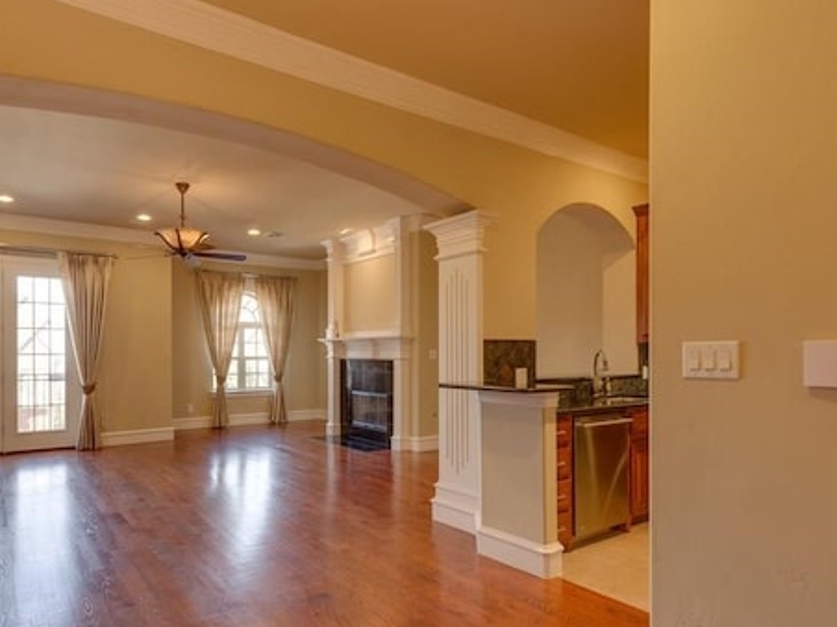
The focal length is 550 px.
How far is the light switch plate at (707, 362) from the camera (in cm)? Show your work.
Endpoints: (681, 360), (740, 360)
Actual size ≈ 19.8 cm
Size in pixels = 740 - 681 = 59 px
Depth = focal length * actual size / size in pixels = 550 * 19.8 / 59 = 184.6 cm
